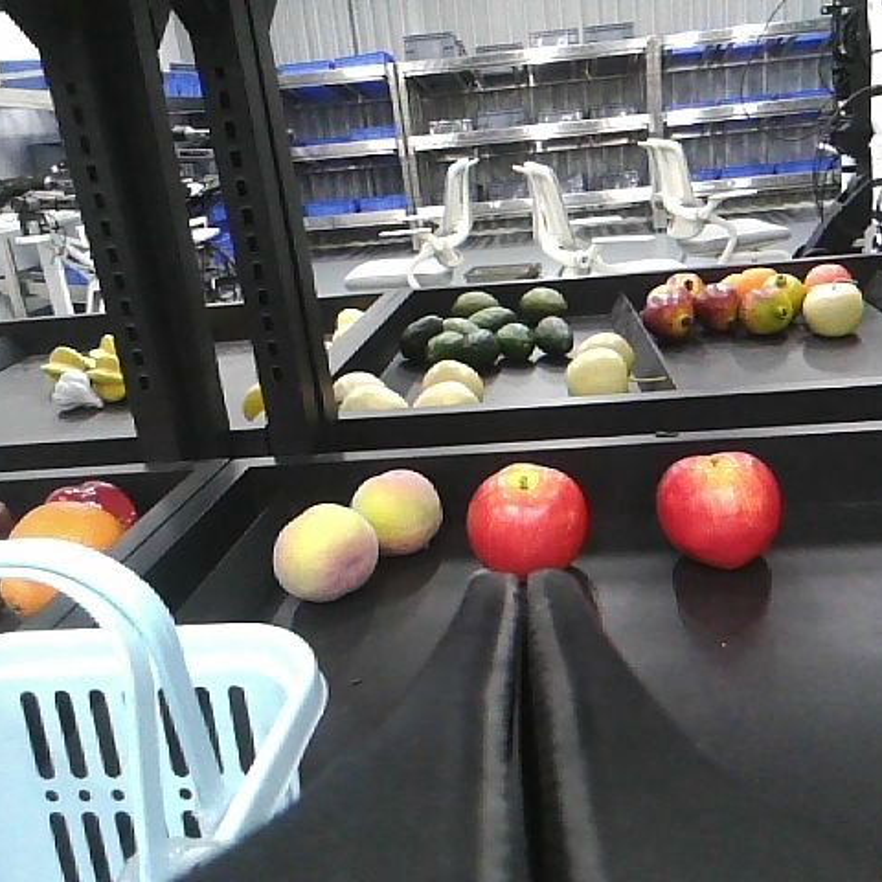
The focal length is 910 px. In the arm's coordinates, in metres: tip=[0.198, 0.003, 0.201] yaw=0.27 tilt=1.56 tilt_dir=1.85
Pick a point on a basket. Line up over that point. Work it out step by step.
Basket: at (85, 735)
Spot straight below the gripper: below the picture
Error right in the picture ~ -0.210 m
Error up in the picture ~ 0.238 m
Picture right, in the arm's axes = (cos(yaw), sin(yaw)) = (cos(0.27), sin(0.27)) = (0.964, 0.267)
Picture up, in the arm's axes = (-sin(yaw), cos(yaw)) = (-0.267, 0.964)
Move = error right * picture right + error up * picture up = -0.210 * (0.964, 0.267) + 0.238 * (-0.267, 0.964) = (-0.266, 0.173) m
New position = tip + move = (0.198, 0.003) + (-0.266, 0.173) = (-0.068, 0.176) m
Distance to move = sqrt((-0.266)**2 + 0.173**2) = 0.317 m
Lined up already (within 0.02 m)? 0.317 >= 0.02, so no
